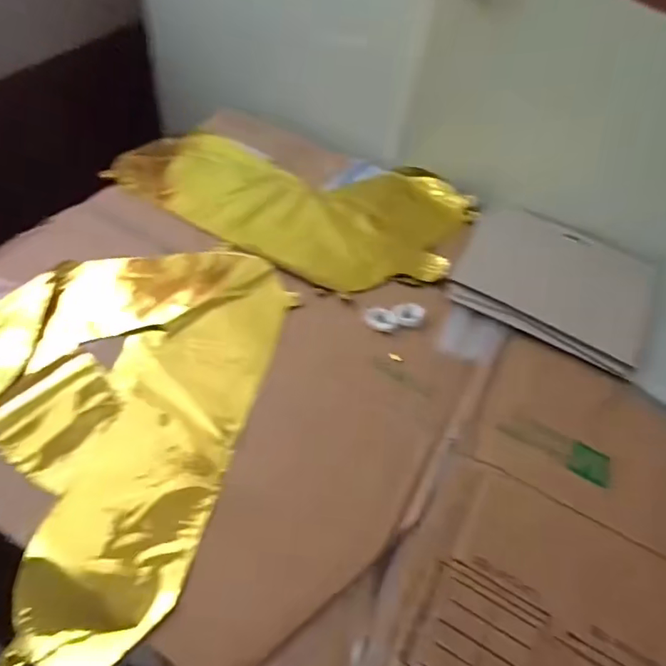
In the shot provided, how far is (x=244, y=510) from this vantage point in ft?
1.34

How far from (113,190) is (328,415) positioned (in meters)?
0.37

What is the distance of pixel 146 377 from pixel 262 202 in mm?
271

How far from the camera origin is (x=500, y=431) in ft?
1.56

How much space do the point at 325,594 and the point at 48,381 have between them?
28.5cm

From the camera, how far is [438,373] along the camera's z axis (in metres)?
0.51

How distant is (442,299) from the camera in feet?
1.82

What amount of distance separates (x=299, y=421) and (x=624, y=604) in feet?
0.90

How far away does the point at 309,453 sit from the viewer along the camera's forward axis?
0.45 m

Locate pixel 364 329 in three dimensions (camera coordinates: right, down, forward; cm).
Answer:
(3.1, -0.3, 52.5)

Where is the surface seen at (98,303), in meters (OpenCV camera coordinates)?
(-0.234, -0.030, 0.520)

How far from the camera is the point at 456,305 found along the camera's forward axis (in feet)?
1.81

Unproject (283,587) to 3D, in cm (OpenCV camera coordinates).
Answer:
(-3.6, 18.3, 38.5)

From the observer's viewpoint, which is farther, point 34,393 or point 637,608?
point 34,393

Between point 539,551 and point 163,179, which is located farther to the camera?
point 163,179

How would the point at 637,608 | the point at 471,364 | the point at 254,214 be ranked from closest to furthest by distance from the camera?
the point at 637,608
the point at 471,364
the point at 254,214

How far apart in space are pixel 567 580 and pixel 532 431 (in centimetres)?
12.0

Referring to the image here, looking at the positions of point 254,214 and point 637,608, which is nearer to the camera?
point 637,608

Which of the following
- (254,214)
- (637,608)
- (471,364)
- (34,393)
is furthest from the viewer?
(254,214)

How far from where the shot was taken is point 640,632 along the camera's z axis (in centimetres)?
38.5

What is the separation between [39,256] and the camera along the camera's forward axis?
541 mm

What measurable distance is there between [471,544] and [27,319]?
43.0cm

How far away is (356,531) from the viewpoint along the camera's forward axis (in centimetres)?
41.2
